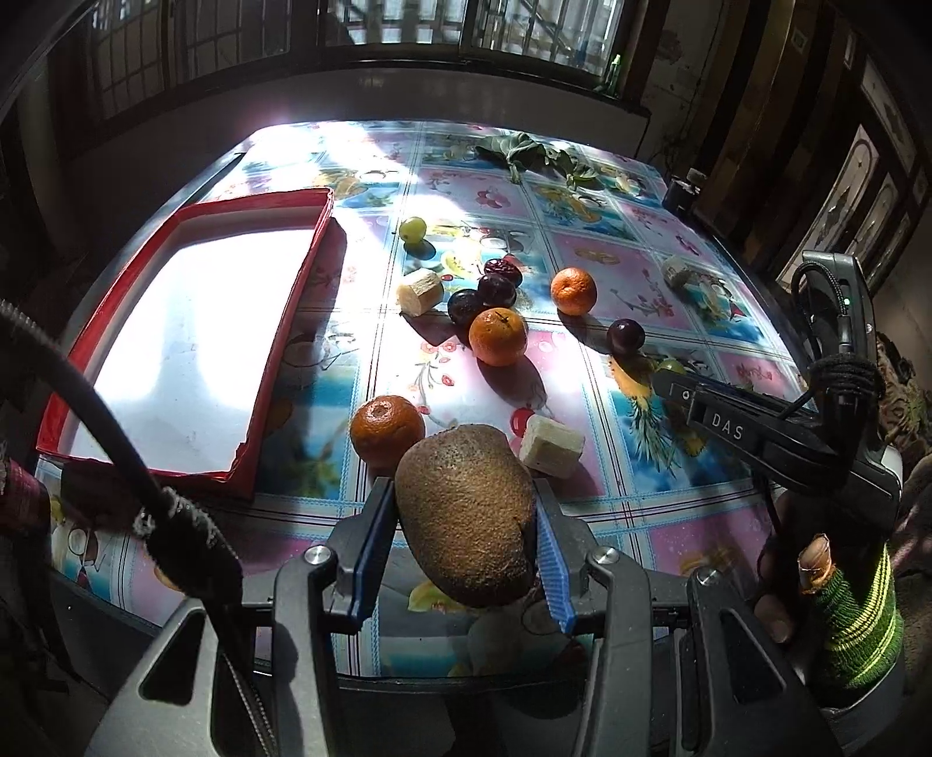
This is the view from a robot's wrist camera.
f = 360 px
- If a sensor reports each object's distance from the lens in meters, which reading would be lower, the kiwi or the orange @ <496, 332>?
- The kiwi.
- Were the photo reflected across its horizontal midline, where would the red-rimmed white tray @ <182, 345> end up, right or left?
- Left.
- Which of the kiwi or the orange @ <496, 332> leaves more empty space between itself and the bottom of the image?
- The orange.
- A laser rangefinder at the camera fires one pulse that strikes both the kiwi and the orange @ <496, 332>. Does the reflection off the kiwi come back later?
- No.
